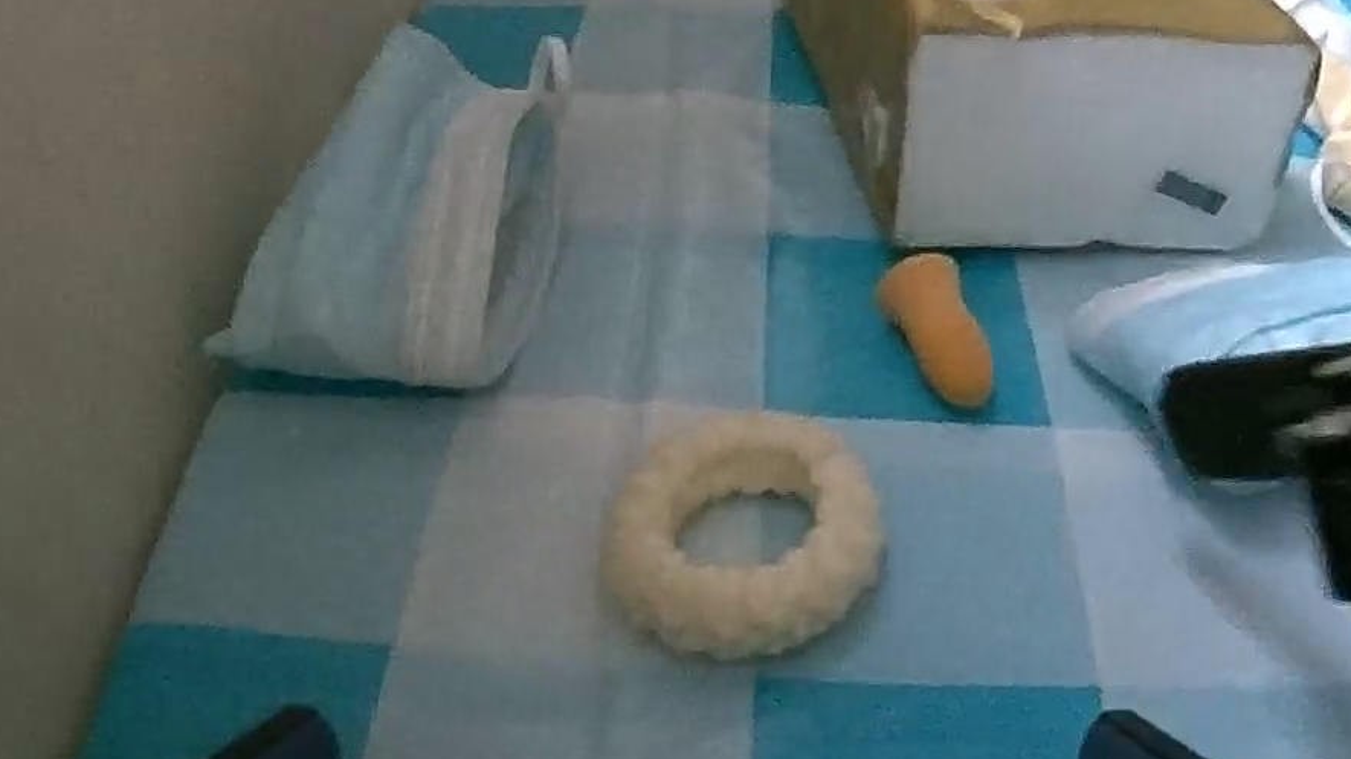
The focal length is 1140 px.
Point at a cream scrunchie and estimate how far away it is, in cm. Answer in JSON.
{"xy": [701, 607], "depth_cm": 16.4}
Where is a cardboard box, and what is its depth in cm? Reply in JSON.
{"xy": [1040, 61], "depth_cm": 20.2}
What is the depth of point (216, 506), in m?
0.19
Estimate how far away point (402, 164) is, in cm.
21.0
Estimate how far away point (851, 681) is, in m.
0.17
